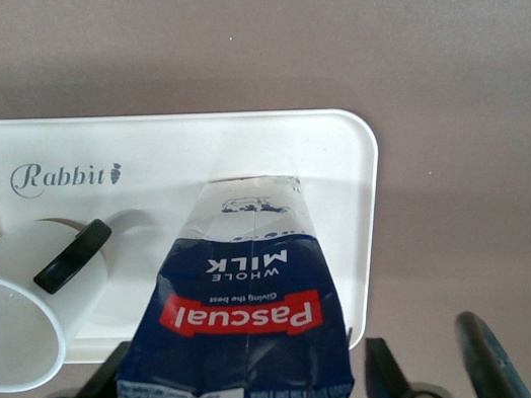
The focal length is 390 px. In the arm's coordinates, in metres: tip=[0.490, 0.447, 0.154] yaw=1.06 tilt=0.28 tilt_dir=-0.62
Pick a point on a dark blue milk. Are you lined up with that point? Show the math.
Dark blue milk: at (241, 314)
Where the gripper would land: (268, 205)
Gap right in the image ≈ -0.002 m
Gap up in the image ≈ 0.030 m (measured in the arm's xy plane; from this camera angle, the point appears below the landing spot)
Image right, in the arm's axes = (cos(yaw), sin(yaw)) = (cos(1.06), sin(1.06)) = (0.489, 0.872)
Image up, in the arm's axes = (-sin(yaw), cos(yaw)) = (-0.872, 0.489)
Move = gap right · image right + gap up · image up = -0.002 · (0.489, 0.872) + 0.030 · (-0.872, 0.489) = (-0.027, 0.013) m
New position = tip + move = (0.490, 0.447) + (-0.027, 0.013) = (0.463, 0.460) m
Length of the move = √((-0.027)² + 0.013²) = 0.030 m
Lined up (within 0.02 m)? 0.030 ≥ 0.02, so no
